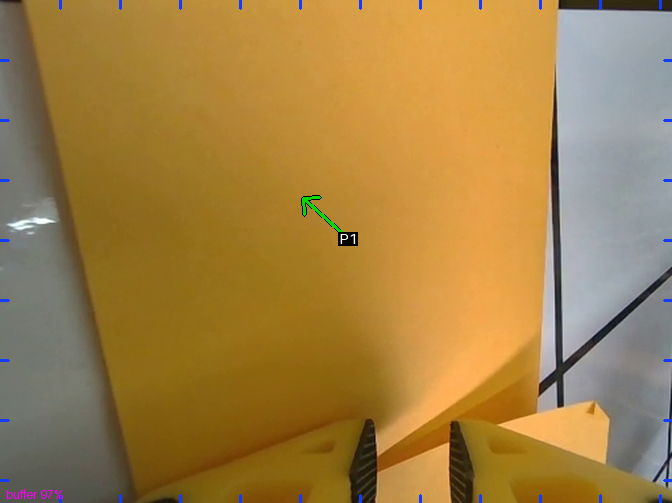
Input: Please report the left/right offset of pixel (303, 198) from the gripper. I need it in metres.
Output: 0.016 metres left
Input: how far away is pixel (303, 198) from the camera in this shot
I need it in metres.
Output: roughly 0.077 metres
